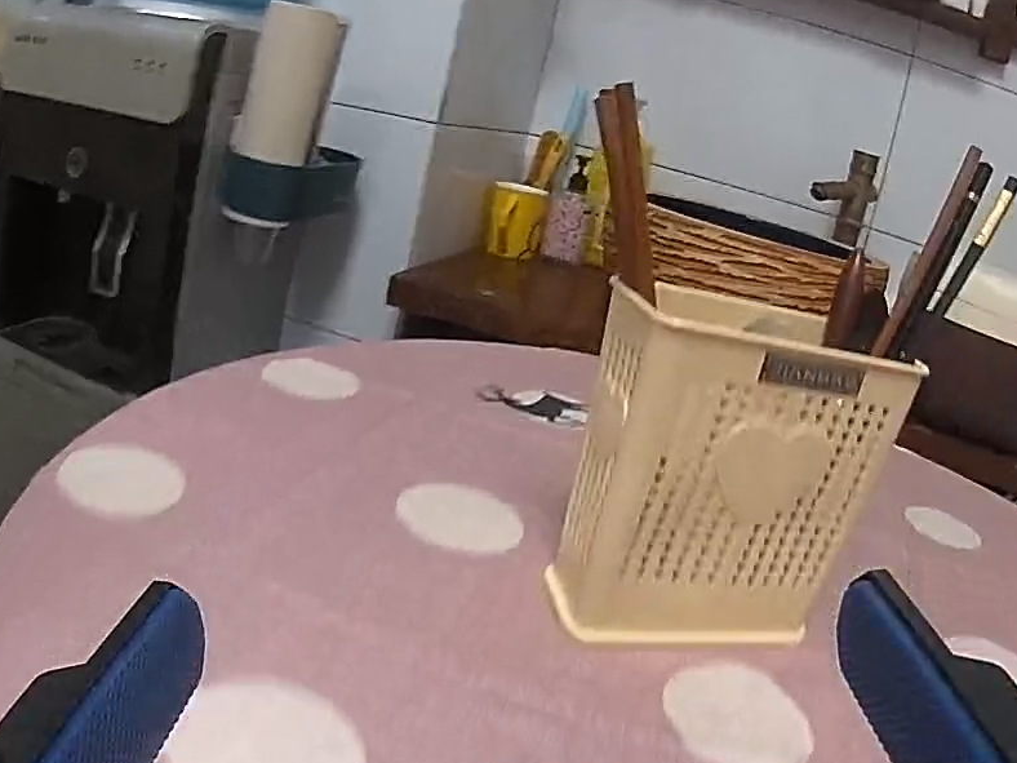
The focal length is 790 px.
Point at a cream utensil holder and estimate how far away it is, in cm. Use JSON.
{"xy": [737, 444], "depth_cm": 31.6}
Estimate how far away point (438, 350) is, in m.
0.69
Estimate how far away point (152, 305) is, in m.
0.77
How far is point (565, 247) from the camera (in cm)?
118.7
